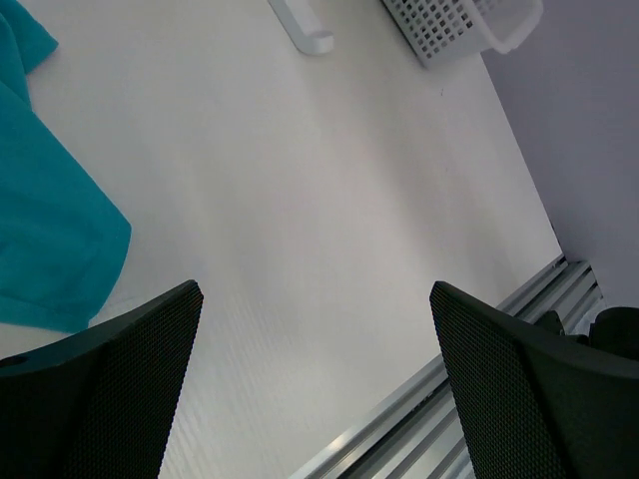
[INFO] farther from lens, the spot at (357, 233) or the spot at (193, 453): spot at (357, 233)
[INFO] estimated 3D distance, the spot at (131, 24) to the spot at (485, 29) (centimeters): 36.6
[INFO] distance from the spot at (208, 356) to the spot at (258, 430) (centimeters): 6.4
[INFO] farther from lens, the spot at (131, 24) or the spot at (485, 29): spot at (485, 29)
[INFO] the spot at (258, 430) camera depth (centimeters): 27.1
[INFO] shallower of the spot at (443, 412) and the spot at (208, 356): spot at (208, 356)
